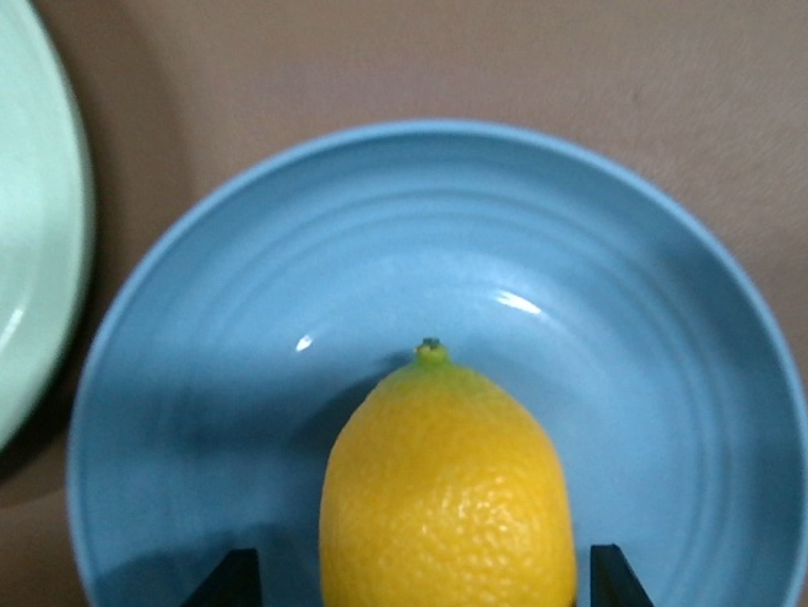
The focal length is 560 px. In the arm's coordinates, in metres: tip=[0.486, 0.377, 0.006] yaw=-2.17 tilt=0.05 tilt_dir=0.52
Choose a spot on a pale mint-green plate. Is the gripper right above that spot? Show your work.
Pale mint-green plate: at (44, 165)
Where the gripper would land: (427, 554)
Gap right in the image ≈ -0.097 m
Gap up in the image ≈ 0.110 m
Image right, in the arm's axes = (cos(yaw), sin(yaw)) = (cos(-2.17), sin(-2.17)) = (-0.564, -0.826)
Image up, in the arm's axes = (-sin(yaw), cos(yaw)) = (0.826, -0.564)
Move = gap right × image right + gap up × image up = -0.097 × (-0.564, -0.826) + 0.110 × (0.826, -0.564) = (0.146, 0.018) m
Target = tip + move = (0.486, 0.377) + (0.146, 0.018) = (0.632, 0.395) m
Length of the move = √(0.146² + 0.018²) = 0.147 m
Lined up (within 0.02 m)? 0.147 ≥ 0.02, so no
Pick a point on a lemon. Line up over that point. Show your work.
Lemon: at (449, 558)
Where the gripper would land: (427, 554)
Gap right in the image ≈ 0.010 m
Gap up in the image ≈ 0.028 m
Image right, in the arm's axes = (cos(yaw), sin(yaw)) = (cos(-2.17), sin(-2.17)) = (-0.564, -0.826)
Image up, in the arm's axes = (-sin(yaw), cos(yaw)) = (0.826, -0.564)
Move = gap right × image right + gap up × image up = 0.010 × (-0.564, -0.826) + 0.028 × (0.826, -0.564) = (0.017, -0.024) m
Target = tip + move = (0.486, 0.377) + (0.017, -0.024) = (0.503, 0.353) m
Length of the move = √(0.017² + (-0.024)²) = 0.029 m
Lined up before the move (within 0.02 m)? 0.029 ≥ 0.02, so no
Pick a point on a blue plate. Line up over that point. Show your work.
Blue plate: at (504, 242)
Where the gripper would land: (427, 554)
Gap right in the image ≈ 0.023 m
Gap up in the image ≈ 0.089 m
Image right, in the arm's axes = (cos(yaw), sin(yaw)) = (cos(-2.17), sin(-2.17)) = (-0.564, -0.826)
Image up, in the arm's axes = (-sin(yaw), cos(yaw)) = (0.826, -0.564)
Move = gap right × image right + gap up × image up = 0.023 × (-0.564, -0.826) + 0.089 × (0.826, -0.564) = (0.061, -0.069) m
Target = tip + move = (0.486, 0.377) + (0.061, -0.069) = (0.547, 0.308) m
Length of the move = √(0.061² + (-0.069)²) = 0.092 m
Lined up before the move (within 0.02 m)? 0.092 ≥ 0.02, so no
